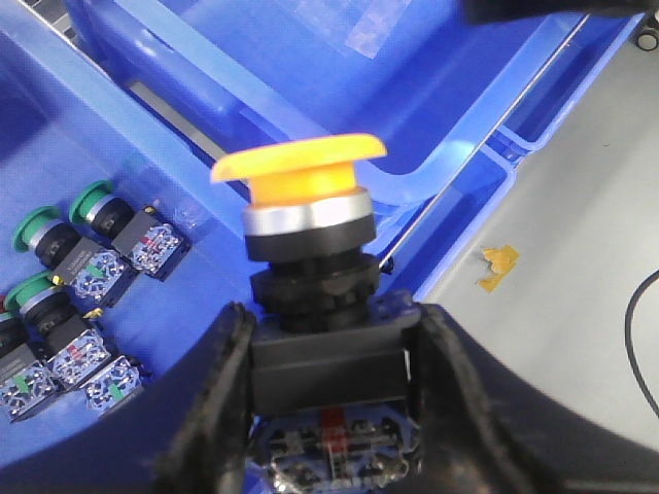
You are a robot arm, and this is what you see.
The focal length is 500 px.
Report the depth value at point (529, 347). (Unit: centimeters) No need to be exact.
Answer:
108cm
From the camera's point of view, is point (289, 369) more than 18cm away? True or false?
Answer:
false
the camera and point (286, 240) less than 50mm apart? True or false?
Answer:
false
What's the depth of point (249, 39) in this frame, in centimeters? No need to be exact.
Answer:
44cm
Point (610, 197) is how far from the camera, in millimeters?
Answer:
1185mm
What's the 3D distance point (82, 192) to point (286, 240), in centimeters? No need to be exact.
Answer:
29cm
